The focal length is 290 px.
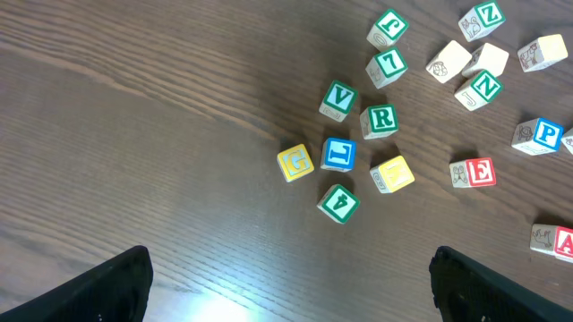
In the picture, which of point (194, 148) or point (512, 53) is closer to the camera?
point (194, 148)

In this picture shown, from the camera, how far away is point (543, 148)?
32.0 cm

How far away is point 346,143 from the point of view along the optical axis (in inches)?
12.09

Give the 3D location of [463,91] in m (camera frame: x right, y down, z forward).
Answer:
(0.204, -0.082, 0.337)

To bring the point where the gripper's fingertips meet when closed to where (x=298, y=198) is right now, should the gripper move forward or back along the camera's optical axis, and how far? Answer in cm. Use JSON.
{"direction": "forward", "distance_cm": 23.3}

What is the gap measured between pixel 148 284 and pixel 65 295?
3.4 cm

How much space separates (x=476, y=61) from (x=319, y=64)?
180mm

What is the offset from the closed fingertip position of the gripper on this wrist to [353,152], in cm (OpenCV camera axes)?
(6.9, -4.3, 21.0)

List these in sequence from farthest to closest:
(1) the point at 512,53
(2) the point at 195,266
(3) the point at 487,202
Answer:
(1) the point at 512,53 → (3) the point at 487,202 → (2) the point at 195,266

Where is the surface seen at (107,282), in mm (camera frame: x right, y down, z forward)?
(-46, 31, 74)

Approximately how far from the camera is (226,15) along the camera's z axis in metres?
0.355

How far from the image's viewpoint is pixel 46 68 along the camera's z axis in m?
0.336

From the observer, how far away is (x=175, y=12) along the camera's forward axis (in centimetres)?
35.3

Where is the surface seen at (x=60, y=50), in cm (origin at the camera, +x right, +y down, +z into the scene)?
(-26.9, -13.2, 34.0)

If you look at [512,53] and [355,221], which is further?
[512,53]

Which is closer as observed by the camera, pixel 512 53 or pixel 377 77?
pixel 377 77

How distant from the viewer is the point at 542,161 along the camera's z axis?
0.347 metres

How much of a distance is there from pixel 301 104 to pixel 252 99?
0.058 metres

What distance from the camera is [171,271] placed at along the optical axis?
12.22 inches

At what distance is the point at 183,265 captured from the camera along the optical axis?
31.2 centimetres

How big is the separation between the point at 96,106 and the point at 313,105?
0.826 feet

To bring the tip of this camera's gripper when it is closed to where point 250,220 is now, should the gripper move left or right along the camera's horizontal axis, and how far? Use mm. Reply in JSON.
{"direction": "left", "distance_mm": 41}

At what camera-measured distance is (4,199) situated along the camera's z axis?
12.32 inches

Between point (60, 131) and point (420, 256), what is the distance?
0.431 m

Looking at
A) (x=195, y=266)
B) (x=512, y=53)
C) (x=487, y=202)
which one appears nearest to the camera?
(x=195, y=266)

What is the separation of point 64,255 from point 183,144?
6.78 inches

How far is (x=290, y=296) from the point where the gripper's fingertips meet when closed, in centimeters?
24.5
